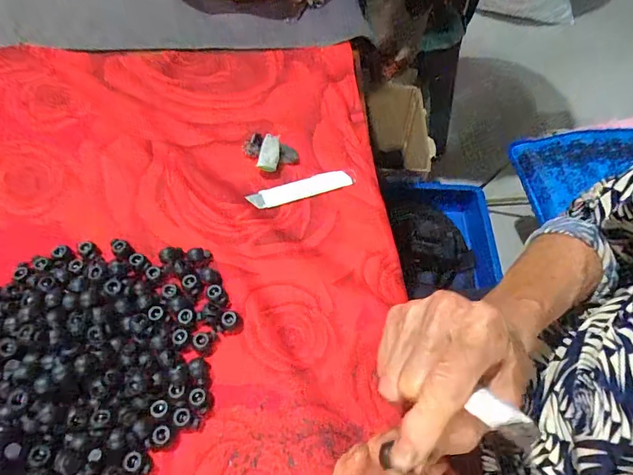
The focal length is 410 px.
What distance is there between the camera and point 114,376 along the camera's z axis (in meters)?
0.290

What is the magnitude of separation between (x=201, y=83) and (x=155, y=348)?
1.006ft

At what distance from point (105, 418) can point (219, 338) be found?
0.090 meters

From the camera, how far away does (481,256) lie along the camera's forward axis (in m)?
0.711

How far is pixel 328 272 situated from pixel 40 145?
32.3 centimetres

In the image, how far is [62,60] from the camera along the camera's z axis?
0.475 m

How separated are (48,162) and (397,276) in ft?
1.176

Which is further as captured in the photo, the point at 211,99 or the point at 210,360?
the point at 211,99

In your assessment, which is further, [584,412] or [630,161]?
[630,161]

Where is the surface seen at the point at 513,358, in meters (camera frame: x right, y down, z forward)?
(0.106, 0.065, 0.223)

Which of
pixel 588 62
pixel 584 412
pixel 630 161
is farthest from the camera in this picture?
pixel 588 62

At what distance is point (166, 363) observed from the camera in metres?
0.304

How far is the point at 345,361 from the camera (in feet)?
1.047

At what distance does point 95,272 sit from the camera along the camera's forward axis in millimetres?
326

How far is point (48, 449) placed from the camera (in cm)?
26.4

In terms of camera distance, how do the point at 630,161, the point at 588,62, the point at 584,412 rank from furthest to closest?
the point at 588,62 > the point at 630,161 > the point at 584,412

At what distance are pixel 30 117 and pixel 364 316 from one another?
40.6cm

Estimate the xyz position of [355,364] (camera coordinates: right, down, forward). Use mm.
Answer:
(30, 98, 318)

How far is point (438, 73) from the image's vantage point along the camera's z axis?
0.887m

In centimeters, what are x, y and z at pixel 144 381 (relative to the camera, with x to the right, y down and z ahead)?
(-12.2, 10.3, 29.4)

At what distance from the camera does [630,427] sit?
0.874ft

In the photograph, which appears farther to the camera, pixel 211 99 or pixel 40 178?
pixel 211 99

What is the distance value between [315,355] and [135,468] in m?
0.141
